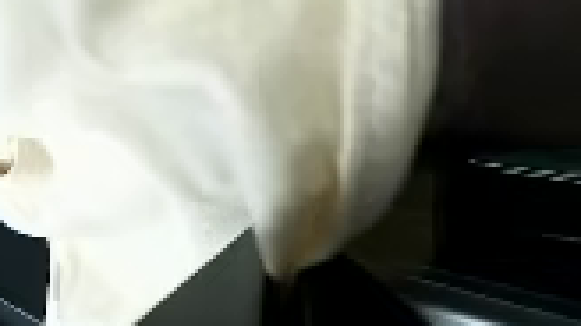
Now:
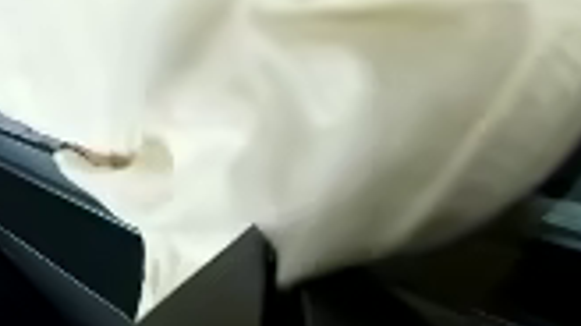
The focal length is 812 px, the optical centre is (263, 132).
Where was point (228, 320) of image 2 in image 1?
on the gripper
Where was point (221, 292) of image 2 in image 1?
on the gripper
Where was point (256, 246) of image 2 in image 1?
on the gripper
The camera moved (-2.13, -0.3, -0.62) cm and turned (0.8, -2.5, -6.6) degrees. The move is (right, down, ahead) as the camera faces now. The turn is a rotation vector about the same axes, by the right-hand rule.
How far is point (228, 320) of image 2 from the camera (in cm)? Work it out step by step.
In image 1: it moves with the camera, so can't triangulate
Depth by eye ≈ 11.7 cm
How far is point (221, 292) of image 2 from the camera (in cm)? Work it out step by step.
In image 1: it moves with the camera, so can't triangulate
Depth by eye ≈ 12.6 cm
